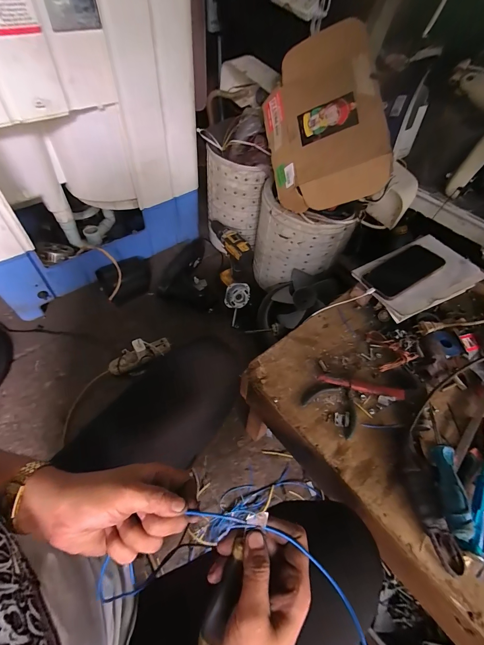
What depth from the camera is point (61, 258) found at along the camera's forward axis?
89.0 centimetres

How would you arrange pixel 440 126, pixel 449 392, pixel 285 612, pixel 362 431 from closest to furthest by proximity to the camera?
pixel 285 612
pixel 362 431
pixel 449 392
pixel 440 126

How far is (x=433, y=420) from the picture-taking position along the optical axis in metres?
0.473

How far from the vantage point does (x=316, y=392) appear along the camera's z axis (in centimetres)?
49.0

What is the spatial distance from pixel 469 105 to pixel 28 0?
943 mm

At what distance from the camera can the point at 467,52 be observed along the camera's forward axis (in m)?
0.715

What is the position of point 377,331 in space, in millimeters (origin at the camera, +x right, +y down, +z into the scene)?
(265, 18, 572)

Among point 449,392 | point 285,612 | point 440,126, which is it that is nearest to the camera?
point 285,612

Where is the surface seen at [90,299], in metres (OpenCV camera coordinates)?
(-0.504, -0.077, 0.970)

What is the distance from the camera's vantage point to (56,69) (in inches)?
22.86

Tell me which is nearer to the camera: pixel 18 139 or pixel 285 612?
pixel 285 612

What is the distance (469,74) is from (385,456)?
0.908 m

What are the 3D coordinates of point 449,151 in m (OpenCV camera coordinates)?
(0.490, -0.406, 0.690)

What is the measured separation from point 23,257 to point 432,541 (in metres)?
1.027

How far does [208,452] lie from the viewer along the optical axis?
2.431 ft

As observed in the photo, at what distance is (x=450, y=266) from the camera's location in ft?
1.927

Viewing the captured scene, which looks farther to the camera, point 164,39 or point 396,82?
point 396,82

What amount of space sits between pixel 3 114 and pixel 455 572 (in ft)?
3.414

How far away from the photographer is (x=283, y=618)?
217 millimetres

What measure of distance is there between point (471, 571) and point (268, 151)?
2.896ft

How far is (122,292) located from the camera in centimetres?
97.4

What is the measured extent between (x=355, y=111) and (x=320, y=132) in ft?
0.257

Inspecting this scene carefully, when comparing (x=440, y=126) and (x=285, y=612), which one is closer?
(x=285, y=612)
